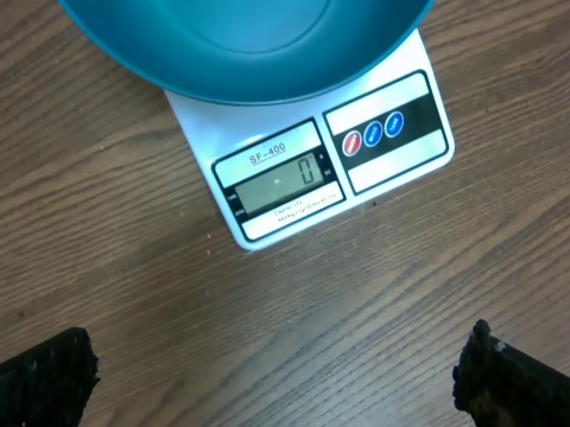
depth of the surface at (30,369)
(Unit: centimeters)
Around 7.3cm.
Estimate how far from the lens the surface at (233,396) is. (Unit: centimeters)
Around 26.6cm.
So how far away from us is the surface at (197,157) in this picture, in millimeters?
Around 227mm.
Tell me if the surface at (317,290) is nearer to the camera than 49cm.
Yes.
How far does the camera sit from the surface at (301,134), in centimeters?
Around 23.0cm.
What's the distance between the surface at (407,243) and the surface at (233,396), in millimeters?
Around 160mm.
